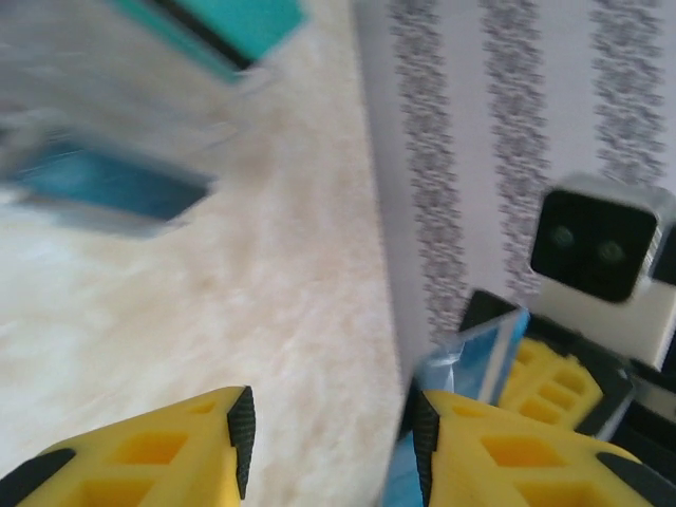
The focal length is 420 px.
Where in the image can you see a teal card? If something is missing from the image, reply 'NOT_FOUND'.
(223,25)
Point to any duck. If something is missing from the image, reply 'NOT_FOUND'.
NOT_FOUND
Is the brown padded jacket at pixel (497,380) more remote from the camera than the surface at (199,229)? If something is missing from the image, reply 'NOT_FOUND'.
NOT_FOUND
The surface at (592,33) and the surface at (396,142): which is further from the camera? Reply in plain English.
Looks like the surface at (396,142).
Tell me the distance between the camera and the surface at (526,50). A rough figure will do. Reply in plain English.
About 23 in.
